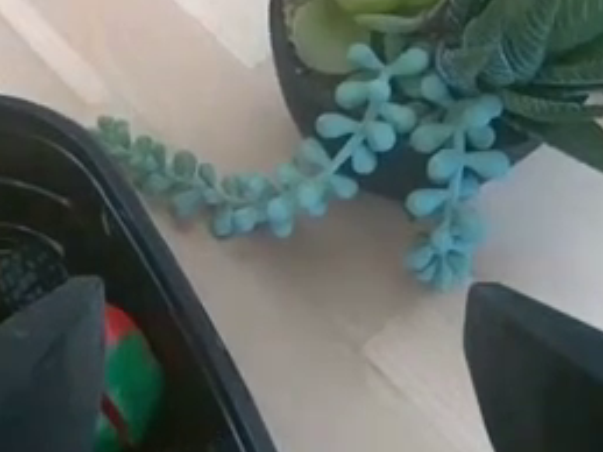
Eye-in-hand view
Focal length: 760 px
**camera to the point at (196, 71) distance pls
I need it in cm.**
about 29.1 cm

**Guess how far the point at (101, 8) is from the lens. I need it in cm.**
about 30.3 cm

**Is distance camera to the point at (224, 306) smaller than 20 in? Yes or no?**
yes

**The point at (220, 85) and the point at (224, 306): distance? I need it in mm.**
about 91 mm

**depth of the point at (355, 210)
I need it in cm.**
about 26.6 cm

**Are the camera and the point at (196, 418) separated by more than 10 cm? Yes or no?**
yes

